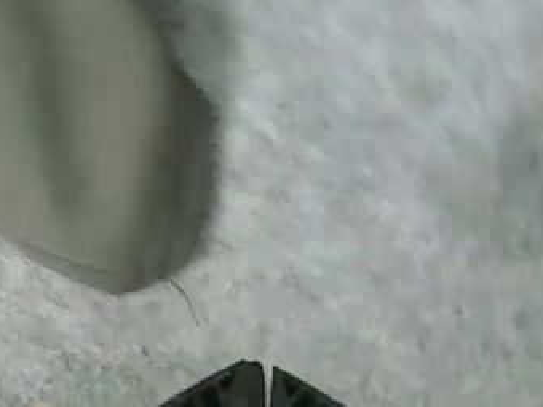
### I'd like the distance from the camera to the surface at (358,200). Answer in centimeters. Roughly is fine.
21

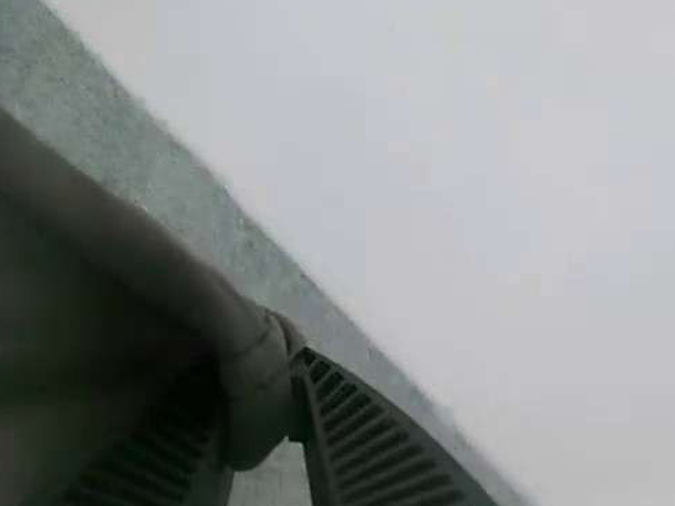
### I'd like the distance from the camera to the surface at (602,91). Answer in centimeters. Roughly is fine.
26

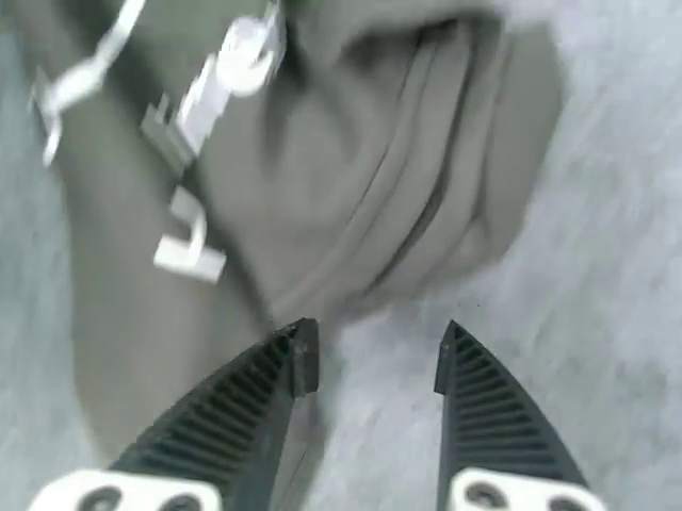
### I'd like the distance from the camera to the surface at (116,291). Answer in centimeters. Roughly is fine.
17

